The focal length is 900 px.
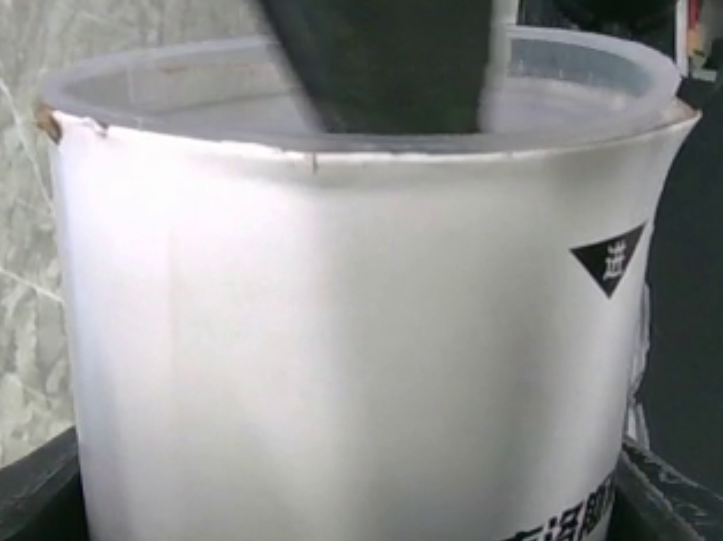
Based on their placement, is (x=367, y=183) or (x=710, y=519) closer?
(x=367, y=183)

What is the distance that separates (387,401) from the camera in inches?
2.90

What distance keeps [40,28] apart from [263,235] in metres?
0.47

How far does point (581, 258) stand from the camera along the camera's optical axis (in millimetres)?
76

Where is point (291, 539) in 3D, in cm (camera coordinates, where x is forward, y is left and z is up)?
(7.8, 0.6, -2.4)

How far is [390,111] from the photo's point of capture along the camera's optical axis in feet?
0.24

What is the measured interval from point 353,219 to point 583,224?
0.79 inches

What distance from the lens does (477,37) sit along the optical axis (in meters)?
0.08

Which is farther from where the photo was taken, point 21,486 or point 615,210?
point 21,486

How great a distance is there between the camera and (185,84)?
4.58 inches

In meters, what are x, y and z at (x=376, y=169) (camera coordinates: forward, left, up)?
(0.067, -0.001, 0.007)

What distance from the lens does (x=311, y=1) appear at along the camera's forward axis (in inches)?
2.77

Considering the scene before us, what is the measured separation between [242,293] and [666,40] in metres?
0.46

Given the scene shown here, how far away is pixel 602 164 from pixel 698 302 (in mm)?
367

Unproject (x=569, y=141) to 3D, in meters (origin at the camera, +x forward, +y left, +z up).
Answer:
(0.071, -0.017, 0.010)

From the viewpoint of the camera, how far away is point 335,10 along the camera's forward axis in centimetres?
7.1

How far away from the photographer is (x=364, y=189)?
67 mm

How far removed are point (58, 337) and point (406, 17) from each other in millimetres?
372

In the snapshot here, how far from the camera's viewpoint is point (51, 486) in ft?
0.34
